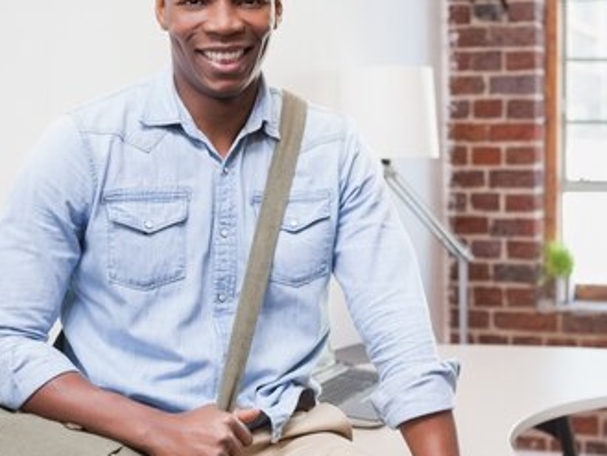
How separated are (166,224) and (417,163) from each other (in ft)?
8.18

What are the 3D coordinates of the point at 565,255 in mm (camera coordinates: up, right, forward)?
(-89, 851, 4197)

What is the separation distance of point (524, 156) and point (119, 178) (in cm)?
276

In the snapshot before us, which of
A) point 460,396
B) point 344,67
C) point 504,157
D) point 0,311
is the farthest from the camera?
point 504,157

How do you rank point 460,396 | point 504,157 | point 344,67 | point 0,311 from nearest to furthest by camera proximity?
point 0,311, point 460,396, point 344,67, point 504,157

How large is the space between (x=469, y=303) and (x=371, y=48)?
3.42 ft

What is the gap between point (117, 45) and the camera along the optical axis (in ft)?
8.04

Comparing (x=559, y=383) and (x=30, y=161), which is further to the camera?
(x=559, y=383)

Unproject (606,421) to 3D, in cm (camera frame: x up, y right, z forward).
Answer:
(-63, 99, 419)

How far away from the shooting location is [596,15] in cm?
428

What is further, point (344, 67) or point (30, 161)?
point (344, 67)

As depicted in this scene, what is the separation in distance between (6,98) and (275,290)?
2.23ft

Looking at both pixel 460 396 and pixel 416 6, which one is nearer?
pixel 460 396

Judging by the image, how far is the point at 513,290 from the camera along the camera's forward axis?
426 cm

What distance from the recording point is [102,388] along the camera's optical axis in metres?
1.61

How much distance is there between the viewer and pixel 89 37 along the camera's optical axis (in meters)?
2.35

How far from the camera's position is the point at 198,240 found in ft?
5.39

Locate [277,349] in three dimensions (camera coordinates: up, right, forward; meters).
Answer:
(-0.16, -0.03, 1.67)

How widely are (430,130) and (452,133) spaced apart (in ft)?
3.28

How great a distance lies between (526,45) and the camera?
13.7 ft

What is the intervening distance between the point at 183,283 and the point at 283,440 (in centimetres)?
23

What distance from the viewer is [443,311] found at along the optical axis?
14.3ft

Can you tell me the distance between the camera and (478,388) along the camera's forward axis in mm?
2565
